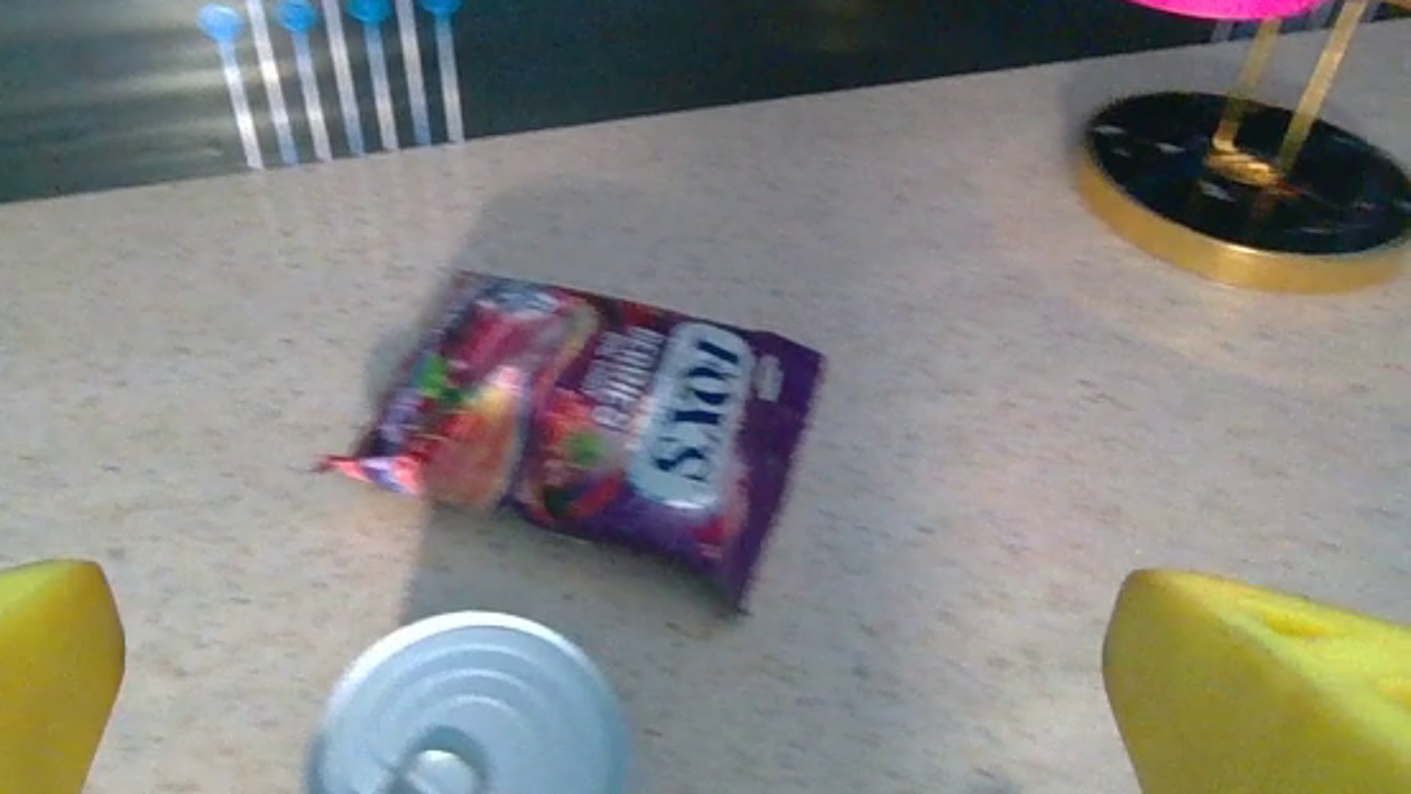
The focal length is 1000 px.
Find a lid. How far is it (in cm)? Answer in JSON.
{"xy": [473, 741], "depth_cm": 23.6}
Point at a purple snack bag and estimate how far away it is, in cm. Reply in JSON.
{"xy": [626, 422], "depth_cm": 34.8}
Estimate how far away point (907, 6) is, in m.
0.58
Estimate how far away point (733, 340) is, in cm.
39.9
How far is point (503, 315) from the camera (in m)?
0.40
